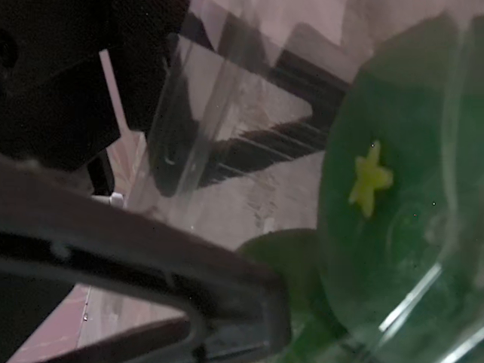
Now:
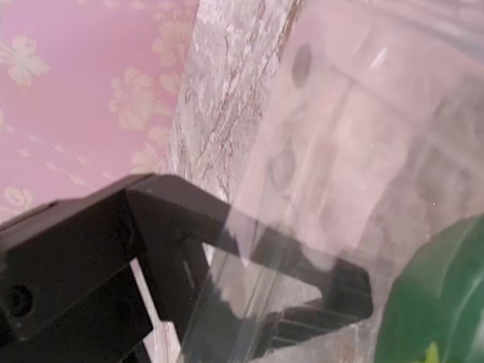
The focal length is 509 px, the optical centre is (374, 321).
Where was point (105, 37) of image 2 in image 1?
out of view
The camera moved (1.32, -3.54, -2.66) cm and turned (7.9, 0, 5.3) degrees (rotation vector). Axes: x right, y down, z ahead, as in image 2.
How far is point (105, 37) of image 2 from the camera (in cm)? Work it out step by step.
Match in image 1: out of view, so can't triangulate
Depth ≈ 44.9 cm
